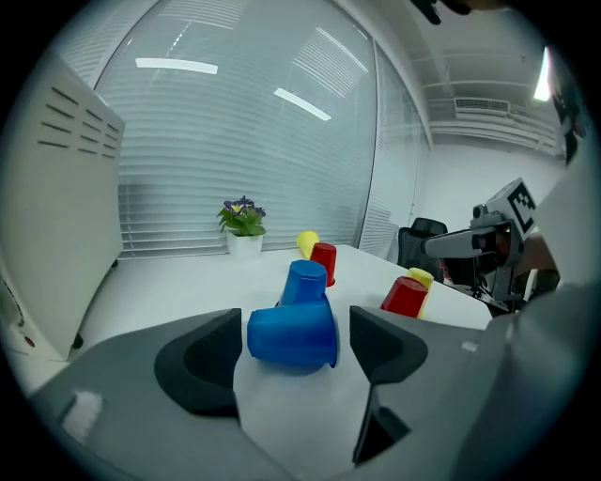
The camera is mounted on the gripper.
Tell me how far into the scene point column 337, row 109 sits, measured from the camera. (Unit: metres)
Around 0.448 metres.
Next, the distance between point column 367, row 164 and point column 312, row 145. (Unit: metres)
Around 0.371 metres.
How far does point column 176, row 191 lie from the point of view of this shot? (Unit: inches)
Around 10.1 inches.
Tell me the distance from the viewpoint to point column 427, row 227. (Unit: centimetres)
Around 97.6 centimetres.
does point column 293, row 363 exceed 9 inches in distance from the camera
No.
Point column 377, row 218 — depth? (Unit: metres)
Around 0.836 metres.
